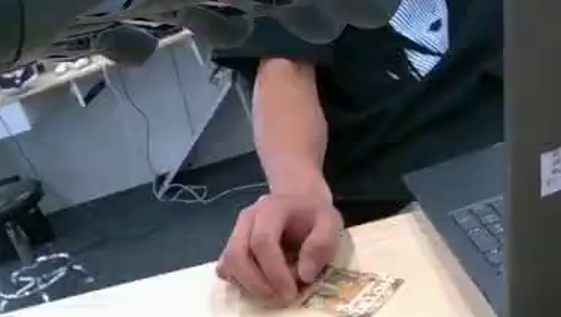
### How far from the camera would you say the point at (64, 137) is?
about 2.31 m

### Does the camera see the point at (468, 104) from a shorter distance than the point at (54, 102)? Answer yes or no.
yes

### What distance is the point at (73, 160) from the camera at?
about 2.36 m

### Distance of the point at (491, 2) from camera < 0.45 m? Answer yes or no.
no

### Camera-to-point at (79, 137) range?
about 2.32 m

